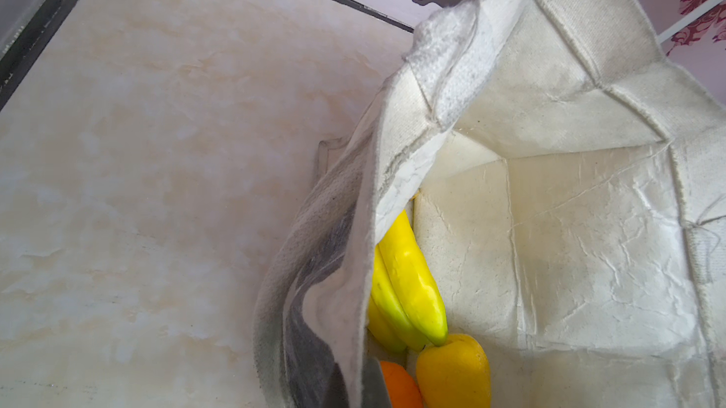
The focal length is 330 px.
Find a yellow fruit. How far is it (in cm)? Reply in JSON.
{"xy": [453, 380], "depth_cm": 27.4}
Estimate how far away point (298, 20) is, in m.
0.483
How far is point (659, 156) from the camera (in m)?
0.220
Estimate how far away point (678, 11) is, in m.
0.547
